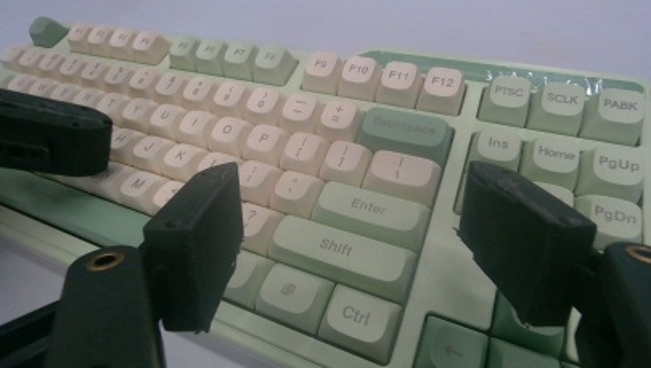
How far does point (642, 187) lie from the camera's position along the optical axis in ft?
0.376

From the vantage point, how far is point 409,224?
0.395 feet

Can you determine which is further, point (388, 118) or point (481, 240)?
point (388, 118)

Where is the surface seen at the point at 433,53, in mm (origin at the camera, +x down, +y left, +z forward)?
(-63, -52, 170)

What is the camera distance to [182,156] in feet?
0.507

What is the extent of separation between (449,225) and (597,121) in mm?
68

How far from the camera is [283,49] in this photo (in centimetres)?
17.6

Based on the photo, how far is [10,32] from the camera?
32.5 centimetres

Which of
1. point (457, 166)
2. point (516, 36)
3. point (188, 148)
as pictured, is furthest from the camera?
point (516, 36)

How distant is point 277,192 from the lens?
0.135 m

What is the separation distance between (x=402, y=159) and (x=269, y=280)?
66 millimetres

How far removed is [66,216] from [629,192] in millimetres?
213

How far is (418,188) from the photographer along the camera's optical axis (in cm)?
12.8

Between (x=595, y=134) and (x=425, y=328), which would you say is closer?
(x=425, y=328)

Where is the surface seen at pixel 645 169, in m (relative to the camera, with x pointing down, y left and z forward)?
(-0.005, -0.114, 0.123)

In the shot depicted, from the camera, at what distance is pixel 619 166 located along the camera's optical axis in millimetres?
117

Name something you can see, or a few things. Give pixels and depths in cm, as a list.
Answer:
- Shift key (341, 246): 11.9 cm

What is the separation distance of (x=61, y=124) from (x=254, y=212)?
8.0 cm
